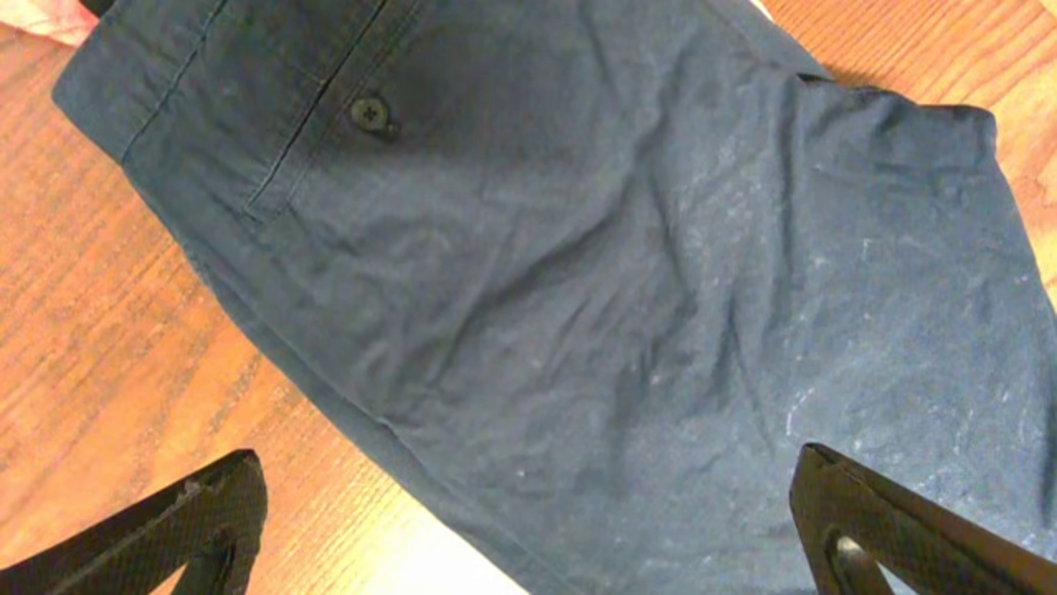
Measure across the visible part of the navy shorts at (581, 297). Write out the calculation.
Real span ≈ 39.8 cm
Opposite edges: (218, 297), (1046, 297)
Span in pixels = 1046 − 218 = 828 px
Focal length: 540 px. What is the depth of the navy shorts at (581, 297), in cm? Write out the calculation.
Distance from the camera = focal length × real span ÷ span in pixels = 540 × 39.8 ÷ 828 = 26.0 cm
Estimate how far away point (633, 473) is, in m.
0.256
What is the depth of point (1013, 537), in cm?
26.4
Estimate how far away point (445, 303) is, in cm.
24.8
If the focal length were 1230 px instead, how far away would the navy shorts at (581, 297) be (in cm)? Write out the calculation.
Distance from the camera = focal length × real span ÷ span in pixels = 1230 × 39.8 ÷ 828 = 59.1 cm
